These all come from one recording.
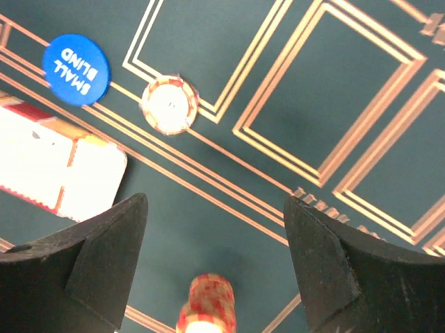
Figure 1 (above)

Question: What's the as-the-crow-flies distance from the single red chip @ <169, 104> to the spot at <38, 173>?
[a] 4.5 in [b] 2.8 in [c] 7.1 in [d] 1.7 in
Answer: [a] 4.5 in

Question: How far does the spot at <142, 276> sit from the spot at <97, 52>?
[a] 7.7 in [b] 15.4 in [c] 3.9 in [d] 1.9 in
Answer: [a] 7.7 in

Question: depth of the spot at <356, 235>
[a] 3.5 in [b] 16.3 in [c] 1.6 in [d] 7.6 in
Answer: [a] 3.5 in

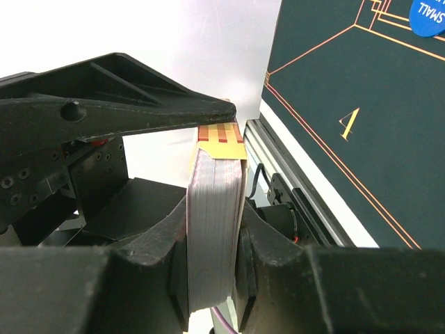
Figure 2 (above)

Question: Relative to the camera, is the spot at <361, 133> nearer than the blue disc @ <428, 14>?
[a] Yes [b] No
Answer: [b] No

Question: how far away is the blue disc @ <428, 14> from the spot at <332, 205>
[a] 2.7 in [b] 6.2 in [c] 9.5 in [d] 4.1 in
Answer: [c] 9.5 in

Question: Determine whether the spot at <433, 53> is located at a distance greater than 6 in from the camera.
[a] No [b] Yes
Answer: [b] Yes

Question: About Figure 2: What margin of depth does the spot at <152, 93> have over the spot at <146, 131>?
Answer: 0.8 in

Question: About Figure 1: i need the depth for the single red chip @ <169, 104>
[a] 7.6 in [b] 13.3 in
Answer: [a] 7.6 in

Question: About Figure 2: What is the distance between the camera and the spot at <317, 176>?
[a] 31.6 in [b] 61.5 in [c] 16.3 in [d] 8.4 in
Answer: [c] 16.3 in

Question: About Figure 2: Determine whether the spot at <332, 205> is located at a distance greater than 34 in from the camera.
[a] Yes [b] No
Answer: [b] No

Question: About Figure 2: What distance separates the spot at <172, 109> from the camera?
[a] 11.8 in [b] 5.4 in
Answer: [b] 5.4 in

